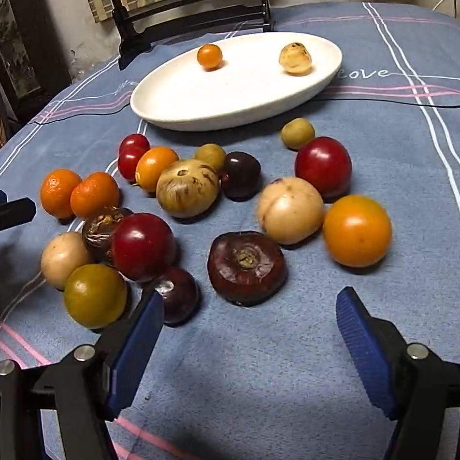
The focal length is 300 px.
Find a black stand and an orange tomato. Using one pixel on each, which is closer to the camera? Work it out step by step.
Black stand: pixel (136, 41), depth ≈ 59.4 cm
Orange tomato: pixel (356, 226), depth ≈ 13.9 cm
Comparison: 13.9 < 59.4
Closer: orange tomato
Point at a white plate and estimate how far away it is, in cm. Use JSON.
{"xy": [181, 95], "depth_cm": 35.0}
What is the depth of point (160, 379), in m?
0.128
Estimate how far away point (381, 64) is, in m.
0.311
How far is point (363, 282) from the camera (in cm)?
14.9
